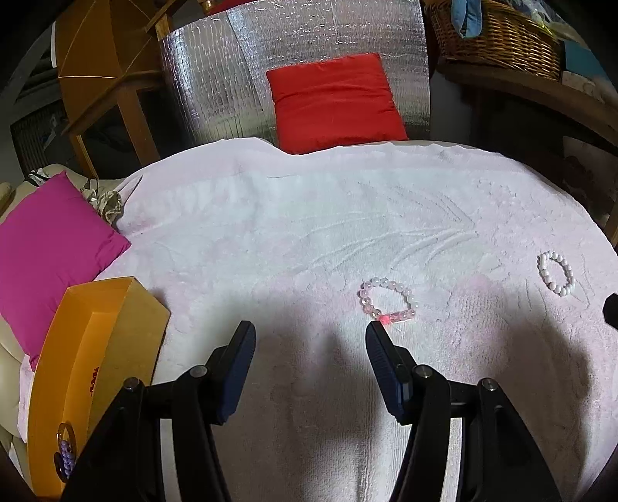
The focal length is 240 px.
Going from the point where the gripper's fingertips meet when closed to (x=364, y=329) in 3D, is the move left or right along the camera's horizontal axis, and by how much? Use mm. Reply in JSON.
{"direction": "right", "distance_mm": 45}

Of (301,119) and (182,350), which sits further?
(301,119)

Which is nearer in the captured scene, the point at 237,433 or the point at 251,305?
the point at 237,433

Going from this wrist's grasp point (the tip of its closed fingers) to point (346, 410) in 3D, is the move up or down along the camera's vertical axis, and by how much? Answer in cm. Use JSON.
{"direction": "down", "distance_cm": 6.4}

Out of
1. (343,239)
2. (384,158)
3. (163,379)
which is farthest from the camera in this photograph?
(384,158)

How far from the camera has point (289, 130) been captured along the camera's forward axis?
0.62 meters

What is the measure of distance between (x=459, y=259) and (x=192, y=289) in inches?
11.47

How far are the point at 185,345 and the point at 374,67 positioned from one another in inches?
36.22

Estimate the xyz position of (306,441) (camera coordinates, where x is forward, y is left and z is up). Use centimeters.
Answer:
(12.6, 0.1, -11.8)

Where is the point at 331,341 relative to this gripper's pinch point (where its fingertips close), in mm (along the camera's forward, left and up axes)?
(47, -19, -25)

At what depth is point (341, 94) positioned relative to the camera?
597 mm

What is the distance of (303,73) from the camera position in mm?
610

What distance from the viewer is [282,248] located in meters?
0.27

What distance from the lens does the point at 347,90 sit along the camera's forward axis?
1.952 feet

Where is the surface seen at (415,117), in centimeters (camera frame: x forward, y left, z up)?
(75.0, -43.0, 59.1)

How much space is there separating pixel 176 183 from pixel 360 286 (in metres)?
0.48

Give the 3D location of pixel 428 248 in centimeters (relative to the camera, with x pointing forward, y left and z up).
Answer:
(22.3, -12.5, 1.7)

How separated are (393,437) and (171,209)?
0.55 metres

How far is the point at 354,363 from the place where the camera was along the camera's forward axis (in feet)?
0.53

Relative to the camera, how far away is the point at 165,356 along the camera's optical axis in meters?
0.19

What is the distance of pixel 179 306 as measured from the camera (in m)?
0.23

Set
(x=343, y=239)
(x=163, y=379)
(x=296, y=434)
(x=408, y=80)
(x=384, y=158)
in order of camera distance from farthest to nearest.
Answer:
(x=408, y=80) → (x=384, y=158) → (x=343, y=239) → (x=163, y=379) → (x=296, y=434)

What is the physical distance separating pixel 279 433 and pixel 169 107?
109.5 centimetres

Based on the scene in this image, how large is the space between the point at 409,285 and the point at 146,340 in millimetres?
247

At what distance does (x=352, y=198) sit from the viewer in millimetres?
322

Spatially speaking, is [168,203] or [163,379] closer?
[163,379]

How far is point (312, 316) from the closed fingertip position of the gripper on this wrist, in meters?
0.07
